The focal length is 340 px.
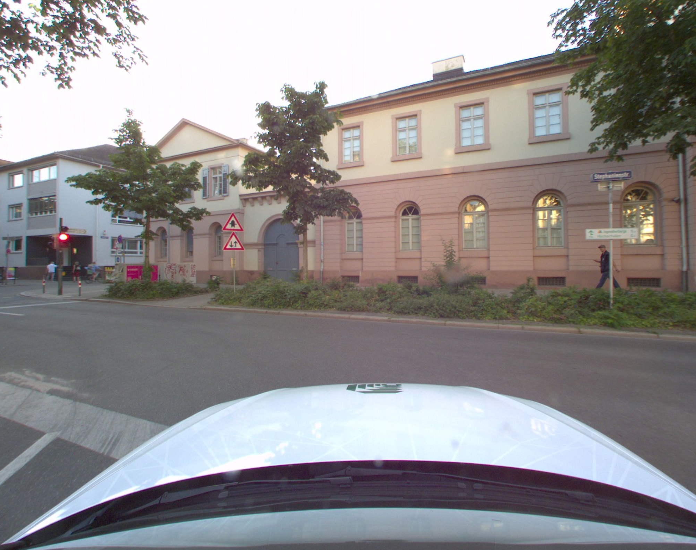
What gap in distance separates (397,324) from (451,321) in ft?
4.51

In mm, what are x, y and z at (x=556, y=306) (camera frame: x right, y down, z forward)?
(5549, 821, 8635)

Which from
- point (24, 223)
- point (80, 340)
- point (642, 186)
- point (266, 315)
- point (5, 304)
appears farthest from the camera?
point (24, 223)

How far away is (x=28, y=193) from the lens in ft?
107

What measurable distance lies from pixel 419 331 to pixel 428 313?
171cm

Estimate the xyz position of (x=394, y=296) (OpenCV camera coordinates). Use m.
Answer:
(1.46, 0.65, 10.26)

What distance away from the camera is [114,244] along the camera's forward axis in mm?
28224

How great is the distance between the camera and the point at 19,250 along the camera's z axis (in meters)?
34.0

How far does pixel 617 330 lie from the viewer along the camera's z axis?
701 cm

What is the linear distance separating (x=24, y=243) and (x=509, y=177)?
41220 millimetres

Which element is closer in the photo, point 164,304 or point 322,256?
point 164,304

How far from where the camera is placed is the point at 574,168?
41.8 ft

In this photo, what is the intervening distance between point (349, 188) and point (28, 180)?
33426 mm

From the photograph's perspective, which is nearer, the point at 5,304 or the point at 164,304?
the point at 164,304

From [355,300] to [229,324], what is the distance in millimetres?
4014

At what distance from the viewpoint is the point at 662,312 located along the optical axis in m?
7.68

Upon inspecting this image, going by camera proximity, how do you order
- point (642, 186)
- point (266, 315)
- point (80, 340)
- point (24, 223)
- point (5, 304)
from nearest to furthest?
point (80, 340), point (266, 315), point (642, 186), point (5, 304), point (24, 223)

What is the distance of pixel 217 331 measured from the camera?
314 inches

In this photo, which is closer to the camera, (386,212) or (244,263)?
(386,212)

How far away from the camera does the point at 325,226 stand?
714 inches

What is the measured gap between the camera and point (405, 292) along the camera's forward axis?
425 inches

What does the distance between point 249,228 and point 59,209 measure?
68.6 ft

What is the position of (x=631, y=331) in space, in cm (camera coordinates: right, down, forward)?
(609, 119, 690)
